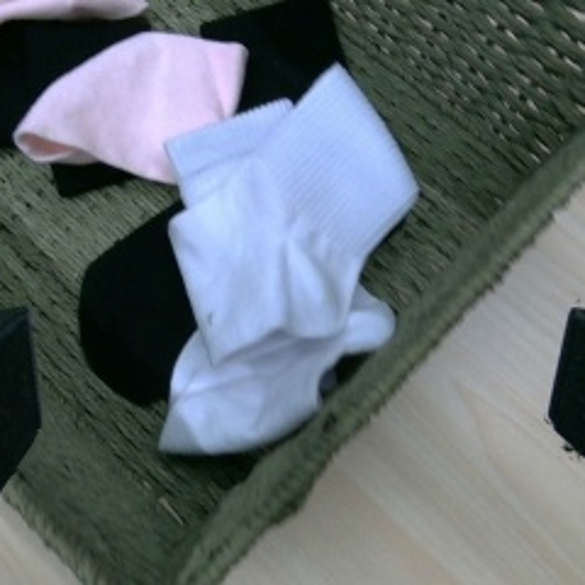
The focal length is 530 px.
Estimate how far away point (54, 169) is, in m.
0.279
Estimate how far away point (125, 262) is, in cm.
27.2
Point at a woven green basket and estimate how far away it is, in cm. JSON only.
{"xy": [513, 84], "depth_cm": 24.5}
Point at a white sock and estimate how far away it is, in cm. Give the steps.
Position in the image: (276, 240)
Endpoints: (187, 297), (401, 156)
Apparent size = √((401 − 187)² + (297 − 156)²) = 256 px
Physical size ≈ 11.9 cm
Distance from the camera = focal length × physical size / apparent size = 530 × 11.9 / 256 = 24.6 cm
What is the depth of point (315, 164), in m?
0.252
